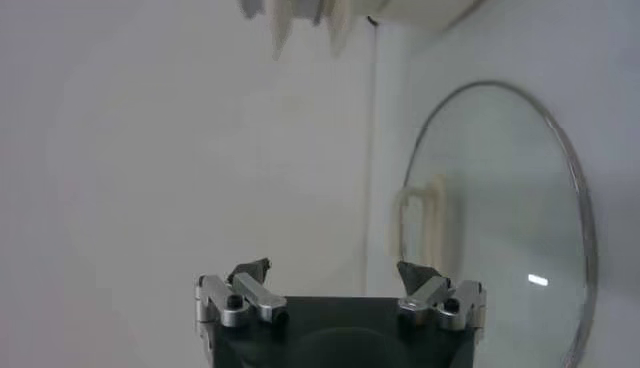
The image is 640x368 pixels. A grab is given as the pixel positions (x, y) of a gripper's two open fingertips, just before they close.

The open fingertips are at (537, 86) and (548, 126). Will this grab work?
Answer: No

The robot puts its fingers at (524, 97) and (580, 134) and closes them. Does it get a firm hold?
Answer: No

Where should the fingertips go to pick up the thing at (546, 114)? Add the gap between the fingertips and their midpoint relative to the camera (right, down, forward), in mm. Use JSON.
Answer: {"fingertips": [[530, 124], [557, 86]], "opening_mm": 31, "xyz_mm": [154, -55, 226]}

